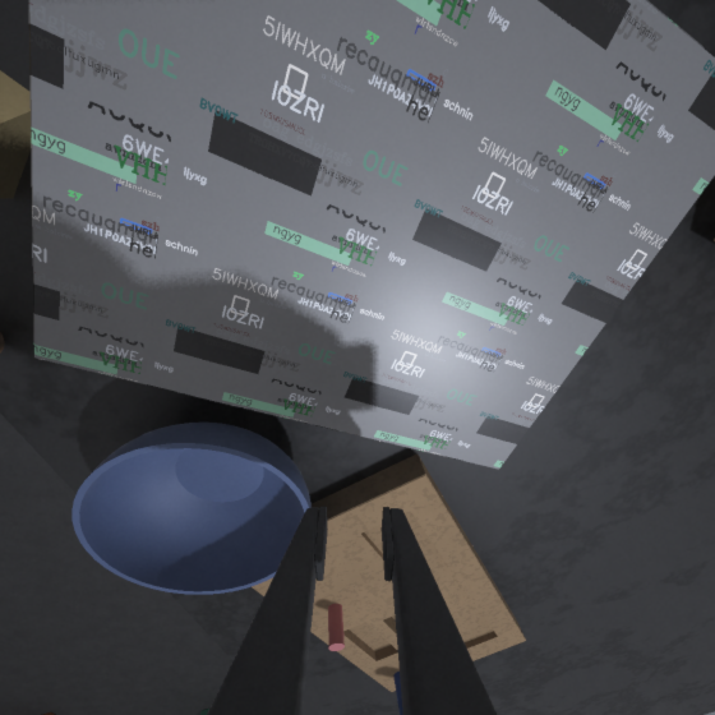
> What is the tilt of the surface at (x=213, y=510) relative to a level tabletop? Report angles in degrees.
29°
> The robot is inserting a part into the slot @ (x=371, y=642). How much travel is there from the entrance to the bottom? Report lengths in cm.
0.5 centimeters
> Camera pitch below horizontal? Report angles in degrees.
63°
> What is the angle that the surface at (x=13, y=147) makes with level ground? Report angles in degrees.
90°
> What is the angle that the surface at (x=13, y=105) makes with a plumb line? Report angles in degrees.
37°
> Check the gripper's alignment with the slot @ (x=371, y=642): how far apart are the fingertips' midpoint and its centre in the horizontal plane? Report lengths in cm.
17.5 centimeters
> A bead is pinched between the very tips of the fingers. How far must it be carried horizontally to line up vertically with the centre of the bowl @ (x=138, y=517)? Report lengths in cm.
6.3 centimeters
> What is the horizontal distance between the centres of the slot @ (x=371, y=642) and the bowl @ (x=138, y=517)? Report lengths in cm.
16.5 centimeters
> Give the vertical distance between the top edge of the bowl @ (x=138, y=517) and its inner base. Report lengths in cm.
2.9 centimeters
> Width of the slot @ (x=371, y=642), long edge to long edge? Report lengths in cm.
1.8 centimeters
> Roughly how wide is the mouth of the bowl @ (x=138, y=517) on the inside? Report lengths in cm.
8.1 centimeters
